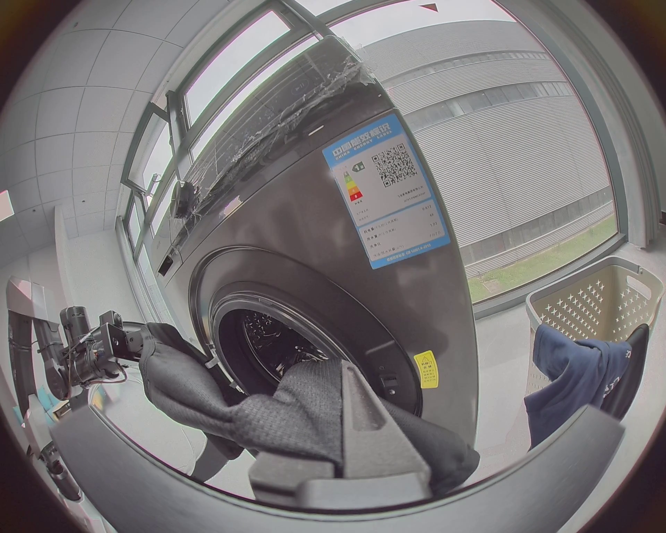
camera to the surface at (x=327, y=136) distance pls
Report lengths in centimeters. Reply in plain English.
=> Roughly 12.9 centimetres from the viewpoint.
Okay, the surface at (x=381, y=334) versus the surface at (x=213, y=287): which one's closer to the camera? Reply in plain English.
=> That's the surface at (x=381, y=334).
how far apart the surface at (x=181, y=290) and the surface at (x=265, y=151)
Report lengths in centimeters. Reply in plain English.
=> 33.6 centimetres or so.
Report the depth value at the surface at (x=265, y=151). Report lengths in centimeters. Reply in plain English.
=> 14.6 centimetres or so.
